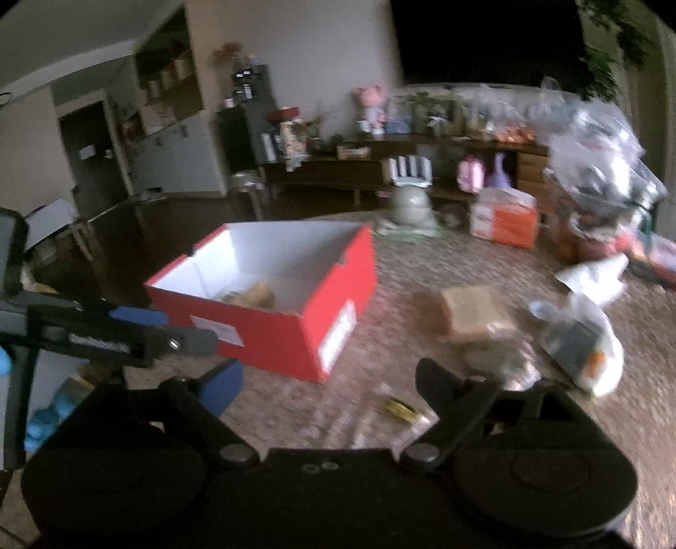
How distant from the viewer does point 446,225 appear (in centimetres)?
63.2

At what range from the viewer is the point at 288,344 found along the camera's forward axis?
0.33 meters

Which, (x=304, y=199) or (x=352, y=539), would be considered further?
(x=304, y=199)

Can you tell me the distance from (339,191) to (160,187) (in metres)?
2.93

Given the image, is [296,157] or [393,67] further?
[296,157]

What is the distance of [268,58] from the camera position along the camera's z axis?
220.8 centimetres

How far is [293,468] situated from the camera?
0.05 m

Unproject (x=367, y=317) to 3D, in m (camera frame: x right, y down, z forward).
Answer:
(0.050, 0.041, 0.442)

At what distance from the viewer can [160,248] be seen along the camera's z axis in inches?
93.90

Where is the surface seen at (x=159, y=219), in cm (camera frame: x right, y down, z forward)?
(-194.0, -78.0, 313.5)

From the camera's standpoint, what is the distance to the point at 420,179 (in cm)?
192.1

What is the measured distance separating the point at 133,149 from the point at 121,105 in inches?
32.92

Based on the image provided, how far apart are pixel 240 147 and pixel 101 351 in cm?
286.9

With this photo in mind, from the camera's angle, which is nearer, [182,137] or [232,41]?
[232,41]

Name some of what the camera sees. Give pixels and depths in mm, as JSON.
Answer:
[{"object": "doorway", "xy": [84, 156], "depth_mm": 3612}]

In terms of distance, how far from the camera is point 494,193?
1.777ft

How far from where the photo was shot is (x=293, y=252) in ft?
1.74

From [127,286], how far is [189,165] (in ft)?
6.20
